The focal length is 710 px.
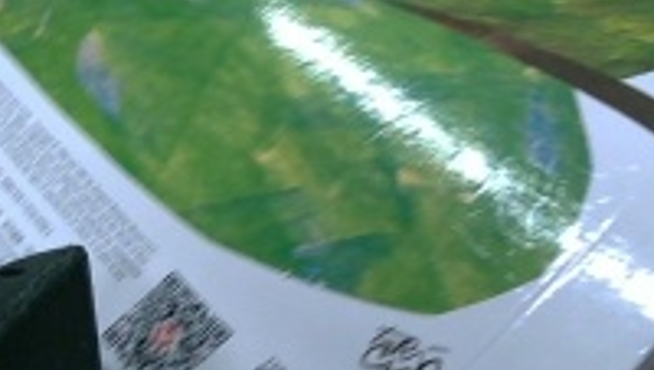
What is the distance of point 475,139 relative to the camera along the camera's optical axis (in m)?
0.10

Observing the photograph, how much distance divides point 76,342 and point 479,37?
72 millimetres

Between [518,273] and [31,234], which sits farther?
[31,234]

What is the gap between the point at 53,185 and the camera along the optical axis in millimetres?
117

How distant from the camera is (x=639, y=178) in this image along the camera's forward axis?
95 mm

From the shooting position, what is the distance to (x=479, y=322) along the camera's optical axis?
89 mm

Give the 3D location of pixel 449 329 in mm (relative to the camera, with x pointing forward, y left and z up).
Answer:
(89, -16, -18)

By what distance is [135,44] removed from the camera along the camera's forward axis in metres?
0.13

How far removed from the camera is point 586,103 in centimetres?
10.1

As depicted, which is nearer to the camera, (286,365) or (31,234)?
(286,365)

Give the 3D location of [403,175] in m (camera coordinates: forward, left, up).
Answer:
(0.100, -0.011, 0.001)

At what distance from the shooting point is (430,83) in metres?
0.11

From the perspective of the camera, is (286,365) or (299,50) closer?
(286,365)

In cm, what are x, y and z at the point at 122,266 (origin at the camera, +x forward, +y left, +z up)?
(10.4, 3.0, -1.2)

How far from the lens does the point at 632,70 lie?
10.3 centimetres

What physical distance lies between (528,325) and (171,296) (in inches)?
1.92

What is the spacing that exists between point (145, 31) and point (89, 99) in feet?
0.05

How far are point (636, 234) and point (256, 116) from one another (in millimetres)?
57

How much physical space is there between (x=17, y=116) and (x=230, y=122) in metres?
0.04

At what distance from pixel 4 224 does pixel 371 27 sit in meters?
0.07

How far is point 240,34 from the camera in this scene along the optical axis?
0.12 m
